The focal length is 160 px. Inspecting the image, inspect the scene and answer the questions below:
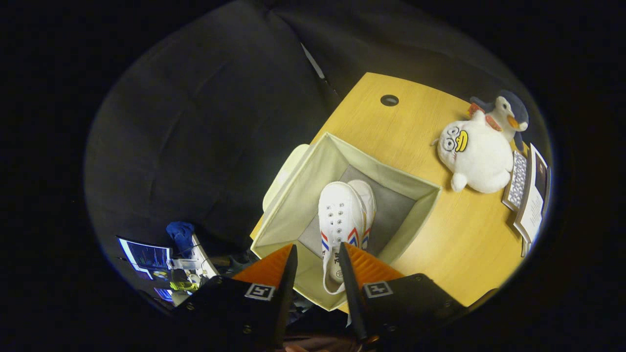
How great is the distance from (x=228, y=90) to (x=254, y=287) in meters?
0.780

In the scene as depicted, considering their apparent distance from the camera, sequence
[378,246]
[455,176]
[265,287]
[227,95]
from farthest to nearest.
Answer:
[227,95] → [378,246] → [455,176] → [265,287]

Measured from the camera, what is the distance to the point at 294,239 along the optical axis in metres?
0.365

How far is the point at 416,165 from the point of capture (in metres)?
0.317

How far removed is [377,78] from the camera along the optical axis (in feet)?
1.367

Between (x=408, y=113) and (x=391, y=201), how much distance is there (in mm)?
279

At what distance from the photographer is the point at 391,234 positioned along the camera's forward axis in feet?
0.980

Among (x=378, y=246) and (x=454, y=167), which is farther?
(x=378, y=246)

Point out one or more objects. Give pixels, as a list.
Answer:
- open storage box (288, 195)
- worktop (455, 239)

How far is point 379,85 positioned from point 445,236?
1.749 feet

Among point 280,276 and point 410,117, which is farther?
point 410,117

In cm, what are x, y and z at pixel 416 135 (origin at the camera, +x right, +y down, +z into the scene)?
(25.0, -13.4, 33.0)

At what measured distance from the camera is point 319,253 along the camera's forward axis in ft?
1.149

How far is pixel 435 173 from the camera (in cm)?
29.1

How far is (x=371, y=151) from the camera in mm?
374

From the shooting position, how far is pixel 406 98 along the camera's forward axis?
359mm

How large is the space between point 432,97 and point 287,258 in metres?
0.562

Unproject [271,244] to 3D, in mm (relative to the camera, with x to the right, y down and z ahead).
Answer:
(-94, 146, 298)
